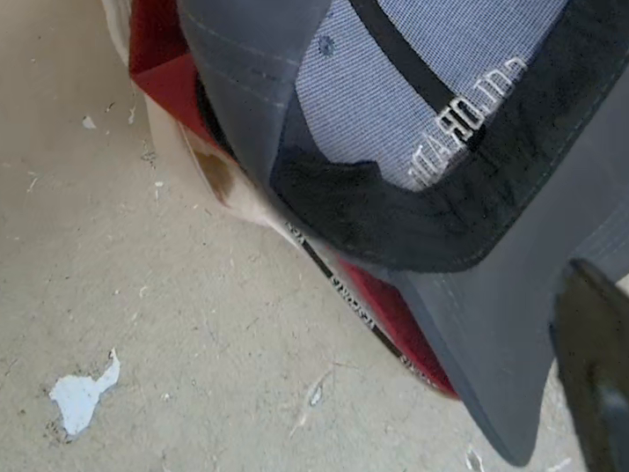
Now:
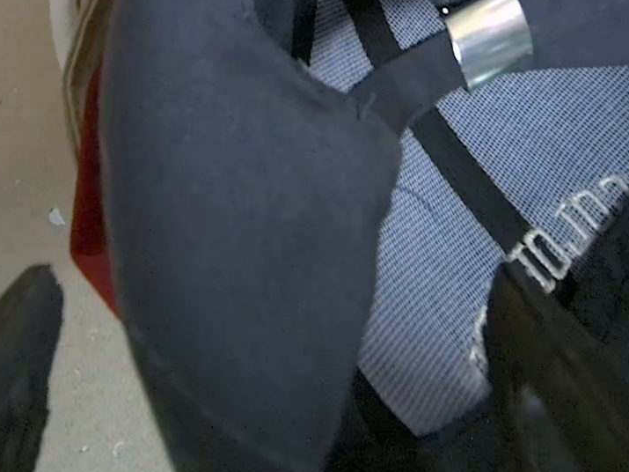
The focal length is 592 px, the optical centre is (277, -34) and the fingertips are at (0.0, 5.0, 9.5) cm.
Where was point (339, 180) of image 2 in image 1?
out of view
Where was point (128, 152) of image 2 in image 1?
out of view
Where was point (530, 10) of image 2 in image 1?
out of view
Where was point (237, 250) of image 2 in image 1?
out of view
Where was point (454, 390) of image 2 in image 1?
[396, 182]
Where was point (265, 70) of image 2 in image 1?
out of view
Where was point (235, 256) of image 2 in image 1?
out of view
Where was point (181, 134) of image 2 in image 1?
out of view
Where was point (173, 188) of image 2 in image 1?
out of view
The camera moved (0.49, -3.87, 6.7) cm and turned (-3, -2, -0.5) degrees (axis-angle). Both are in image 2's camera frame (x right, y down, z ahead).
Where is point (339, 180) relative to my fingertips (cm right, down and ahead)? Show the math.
Match in image 1: out of view, so can't triangulate
Depth ≈ 9.2 cm
Right of the camera ≈ 1.0 cm
Down from the camera ≈ 3.1 cm
From the fingertips = (right, down, depth) - fingertips = (1.0, 3.1, 9.2) - (0.0, 5.0, 9.5) = (1.0, -1.9, -0.3) cm
If I closed now, would that point be between the fingertips? no
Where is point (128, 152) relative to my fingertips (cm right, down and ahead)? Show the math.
Match in image 1: out of view, so can't triangulate
Depth ≈ 8.1 cm
Right of the camera ≈ -2.0 cm
Down from the camera ≈ 2.4 cm
From the fingertips = (right, down, depth) - fingertips = (-2.0, 2.4, 8.1) - (0.0, 5.0, 9.5) = (-2.0, -2.6, -1.4) cm
If I closed now, would that point be between the fingertips? no
